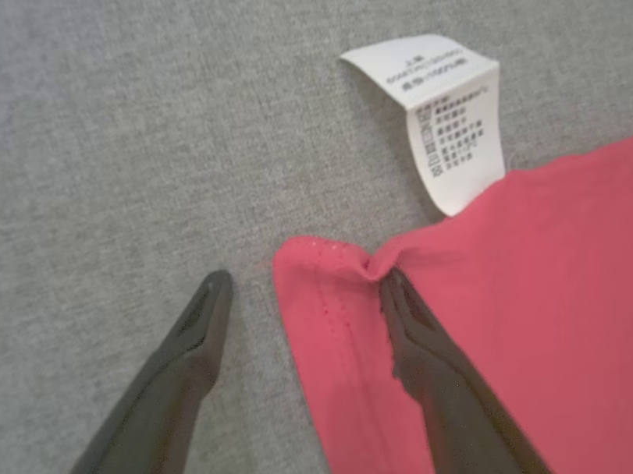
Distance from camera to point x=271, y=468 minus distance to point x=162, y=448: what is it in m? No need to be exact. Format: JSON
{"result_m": 0.04}
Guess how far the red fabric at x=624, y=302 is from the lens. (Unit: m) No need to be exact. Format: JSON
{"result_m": 0.13}
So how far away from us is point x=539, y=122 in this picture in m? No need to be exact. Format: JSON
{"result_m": 0.13}
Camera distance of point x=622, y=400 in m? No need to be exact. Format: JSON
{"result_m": 0.12}
